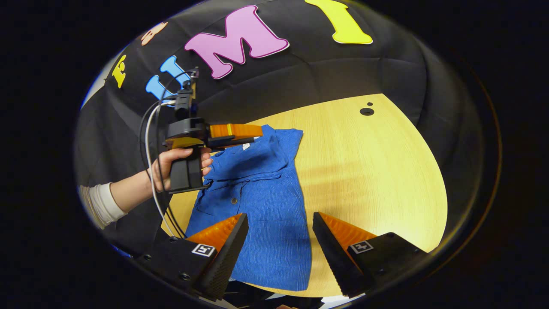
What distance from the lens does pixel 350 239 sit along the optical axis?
0.076m

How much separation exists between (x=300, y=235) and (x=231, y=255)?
212mm

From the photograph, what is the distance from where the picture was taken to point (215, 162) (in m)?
0.610

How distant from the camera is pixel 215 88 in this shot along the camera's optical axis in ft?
1.672

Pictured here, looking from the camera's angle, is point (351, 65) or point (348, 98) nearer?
point (351, 65)

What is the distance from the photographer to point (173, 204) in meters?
0.555

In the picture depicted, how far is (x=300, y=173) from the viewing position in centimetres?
35.8

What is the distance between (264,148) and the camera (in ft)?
1.621

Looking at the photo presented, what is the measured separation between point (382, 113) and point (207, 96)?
75.9cm

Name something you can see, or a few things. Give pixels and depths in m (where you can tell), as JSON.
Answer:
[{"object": "button", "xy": [234, 201], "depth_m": 0.381}, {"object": "blue shirt", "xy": [261, 202], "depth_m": 0.341}, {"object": "white cuff", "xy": [101, 204]}, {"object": "pale wooden table", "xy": [377, 171], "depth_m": 0.257}]

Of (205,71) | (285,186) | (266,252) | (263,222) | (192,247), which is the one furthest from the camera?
(205,71)

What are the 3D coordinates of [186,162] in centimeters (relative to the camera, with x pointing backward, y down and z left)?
(-20.2, 0.9, 15.3)

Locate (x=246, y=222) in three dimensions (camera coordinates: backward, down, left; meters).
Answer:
(-0.132, 0.080, 0.032)

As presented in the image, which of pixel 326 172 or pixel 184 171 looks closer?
pixel 184 171

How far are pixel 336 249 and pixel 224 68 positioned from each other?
637 millimetres

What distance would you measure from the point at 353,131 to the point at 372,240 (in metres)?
0.392

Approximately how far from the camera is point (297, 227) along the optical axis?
0.256 meters

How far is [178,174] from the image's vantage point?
0.190 meters
